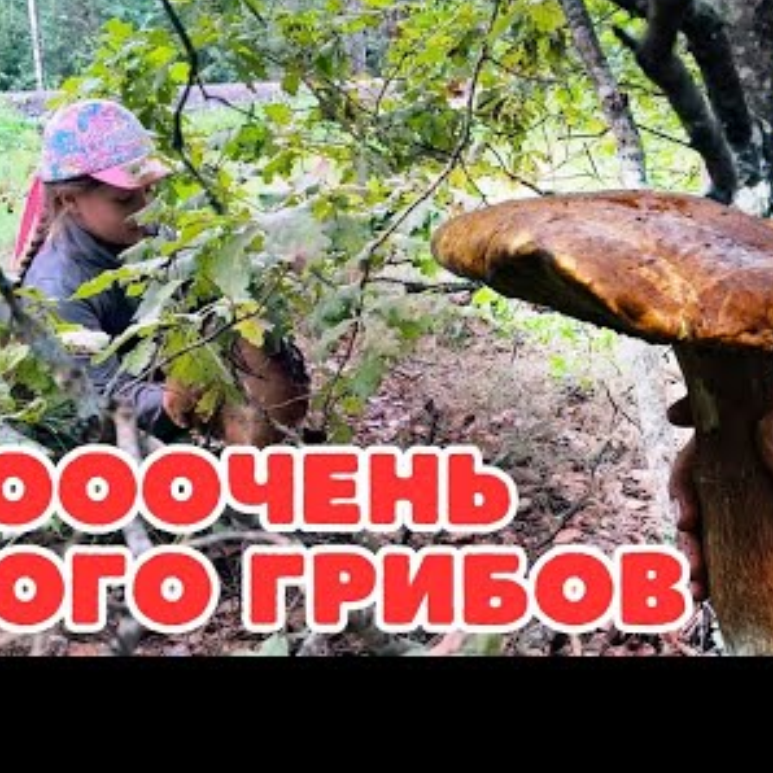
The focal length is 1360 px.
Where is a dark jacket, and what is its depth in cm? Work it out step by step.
Location: (97, 315)
Opposite edges: (55, 229), (164, 439)
Size in the image = √((164 - 55)² + (439 - 229)²) = 237 px
True size ≈ 38.6 cm
Depth = focal length × true size / size in the image = 1360 × 38.6 / 237 = 221.5 cm
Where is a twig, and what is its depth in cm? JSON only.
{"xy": [426, 190], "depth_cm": 180.5}
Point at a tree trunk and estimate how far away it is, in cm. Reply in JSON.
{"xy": [631, 177], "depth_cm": 198.6}
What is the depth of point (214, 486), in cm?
154.1
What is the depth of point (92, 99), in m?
2.089
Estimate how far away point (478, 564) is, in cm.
159.2
